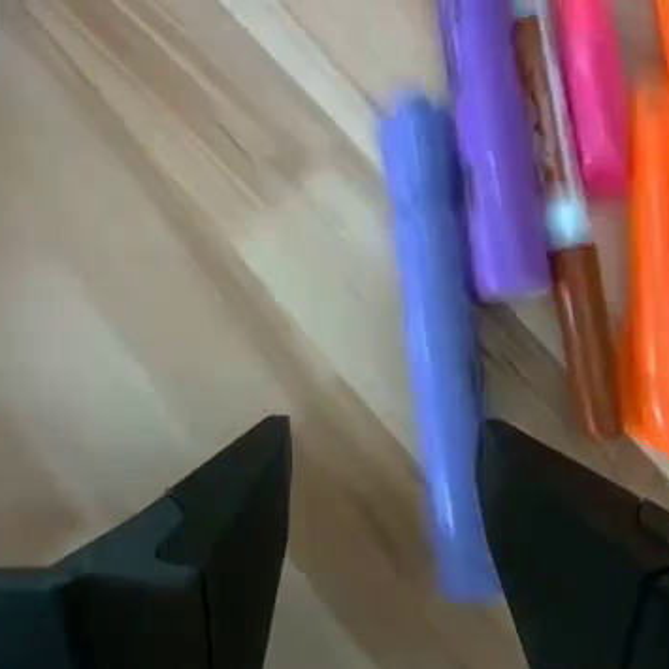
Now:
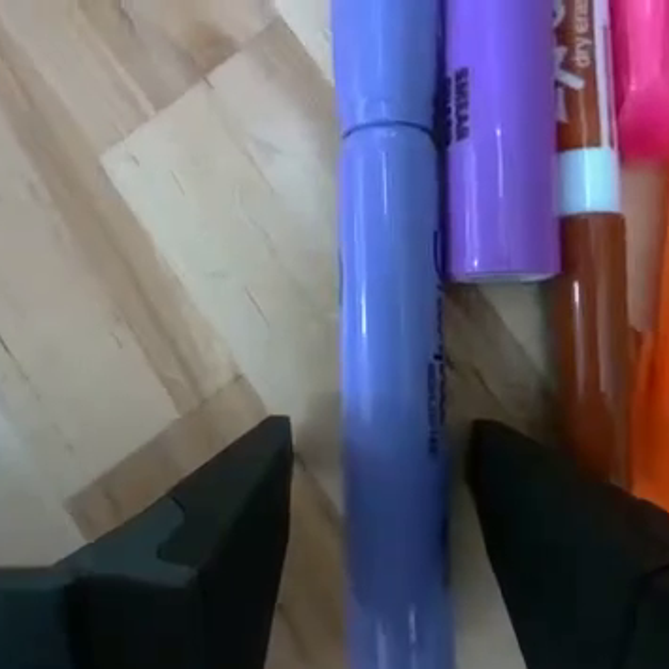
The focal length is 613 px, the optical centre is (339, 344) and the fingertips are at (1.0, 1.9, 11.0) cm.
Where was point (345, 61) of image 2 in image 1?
[393, 169]
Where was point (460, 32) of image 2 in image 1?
[465, 139]
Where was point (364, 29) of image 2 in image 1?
[403, 149]
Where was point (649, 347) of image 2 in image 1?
[627, 333]
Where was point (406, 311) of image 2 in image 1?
[448, 329]
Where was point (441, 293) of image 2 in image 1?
[477, 312]
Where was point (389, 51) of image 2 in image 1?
[420, 162]
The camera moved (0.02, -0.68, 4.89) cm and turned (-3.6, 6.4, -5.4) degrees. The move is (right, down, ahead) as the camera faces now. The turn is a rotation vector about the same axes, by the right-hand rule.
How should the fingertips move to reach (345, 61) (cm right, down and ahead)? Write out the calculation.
Match in image 1: (393, 169)
Lens distortion: small
Without the rotation = (393, 169) rotated by (3.6, -6.4, 5.4) degrees = (343, 130)
Shift in y = 130 - 61 = 69 px
Pixels from centre = 130 - 344 = -214 px
Depth = (focal length * move down - pixels from centre * move ahead) / shift = (613 * (-0.68) - (-214) * 4.89) / 69 = (-416.84 - (-1046.46)) / 69 = 629.62 / 69 = 9.1 cm
Right of the camera = (x - centre x) * depth / focal length = (345 - 339) * 9.1 / 613 = 0.1 cm
Down from the camera = (y - centre y) * depth / focal length = (61 - 344) * 9.1 / 613 = -4.2 cm
Offset = (right, down, depth) - fingertips = (0.1, -4.2, 9.1) - (1.0, 1.9, 11.0) = (-0.9, -6.1, -1.9) cm
Between the fingers? no
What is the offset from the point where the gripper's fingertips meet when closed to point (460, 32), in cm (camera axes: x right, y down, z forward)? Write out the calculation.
Match in image 1: (465, 139)
Lens distortion: small
Without the rotation = (465, 139) rotated by (3.6, -6.4, 5.4) degrees = (418, 109)
Shift in y = 109 - 32 = 77 px
Pixels from centre = 109 - 344 = -235 px
Depth = (focal length * move down - pixels from centre * move ahead) / shift = (613 * (-0.68) - (-235) * 4.89) / 77 = (-416.84 - (-1149.15)) / 77 = 732.31 / 77 = 9.5 cm
Right of the camera = (x - centre x) * depth / focal length = (460 - 339) * 9.5 / 613 = 1.9 cm
Down from the camera = (y - centre y) * depth / focal length = (32 - 344) * 9.5 / 613 = -4.8 cm
Offset = (right, down, depth) - fingertips = (1.9, -4.8, 9.5) - (1.0, 1.9, 11.0) = (0.9, -6.7, -1.5) cm
Between the fingers? no
